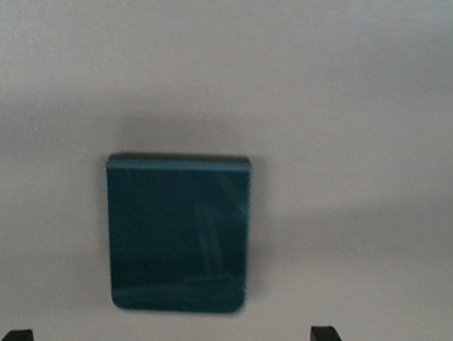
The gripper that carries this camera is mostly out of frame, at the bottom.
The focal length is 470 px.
The phone at <178, 232> sits 72 millimetres from the gripper's fingertips.
